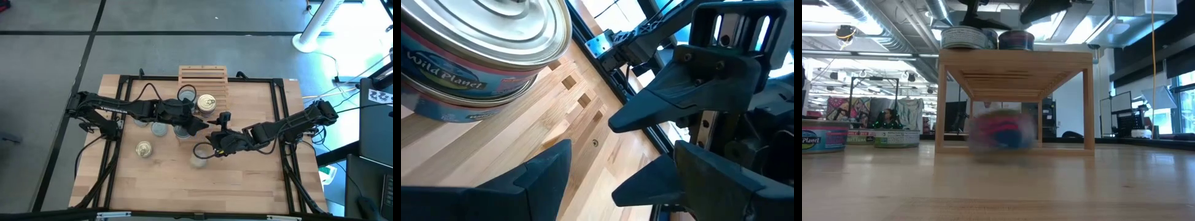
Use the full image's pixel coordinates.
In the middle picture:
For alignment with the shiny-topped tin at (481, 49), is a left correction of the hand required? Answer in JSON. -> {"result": true}
